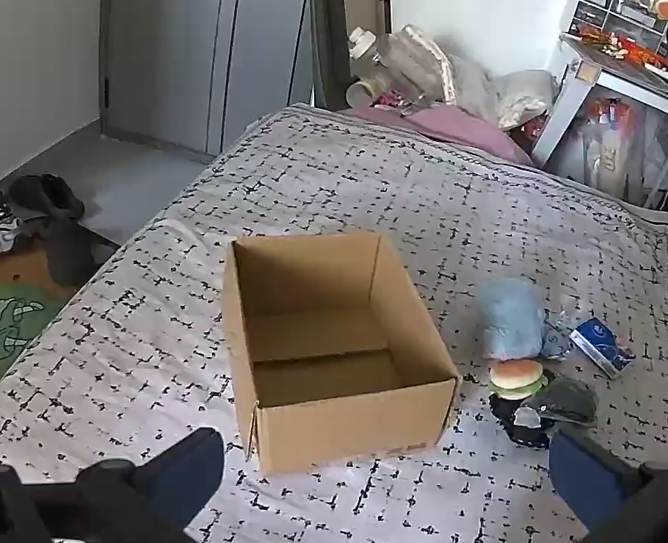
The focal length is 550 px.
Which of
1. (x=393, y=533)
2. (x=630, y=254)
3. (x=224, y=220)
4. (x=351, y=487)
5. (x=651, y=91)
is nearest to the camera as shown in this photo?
(x=393, y=533)

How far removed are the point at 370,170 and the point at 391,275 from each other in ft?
1.178

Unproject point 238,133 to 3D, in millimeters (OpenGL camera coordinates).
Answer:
(-308, 437, -1681)

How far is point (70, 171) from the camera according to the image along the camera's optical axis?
1605 mm

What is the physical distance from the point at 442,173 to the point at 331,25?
43.5 cm

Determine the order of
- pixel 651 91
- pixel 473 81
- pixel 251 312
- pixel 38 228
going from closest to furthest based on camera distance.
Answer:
1. pixel 251 312
2. pixel 651 91
3. pixel 473 81
4. pixel 38 228

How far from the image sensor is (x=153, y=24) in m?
1.561

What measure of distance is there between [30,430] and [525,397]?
0.449 m

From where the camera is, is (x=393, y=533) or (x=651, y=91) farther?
(x=651, y=91)

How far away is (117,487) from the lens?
8.3 centimetres

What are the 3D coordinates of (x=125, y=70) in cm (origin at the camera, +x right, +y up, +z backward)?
(-71.7, 68.5, -168.0)

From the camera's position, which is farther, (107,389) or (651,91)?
(651,91)

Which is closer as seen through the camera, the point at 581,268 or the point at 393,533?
the point at 393,533

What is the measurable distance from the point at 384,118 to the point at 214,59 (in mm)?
798

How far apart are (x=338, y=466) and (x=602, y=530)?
1.292 feet

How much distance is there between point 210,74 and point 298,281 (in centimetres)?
127.3

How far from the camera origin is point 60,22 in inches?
55.62

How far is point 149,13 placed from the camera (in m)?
1.544

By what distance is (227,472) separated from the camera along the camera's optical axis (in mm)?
424

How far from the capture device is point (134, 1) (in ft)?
5.033

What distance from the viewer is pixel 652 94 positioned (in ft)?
2.728

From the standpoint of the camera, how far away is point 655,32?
40.05 inches

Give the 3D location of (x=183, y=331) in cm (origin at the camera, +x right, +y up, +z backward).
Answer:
(-15.2, -5.8, -53.5)
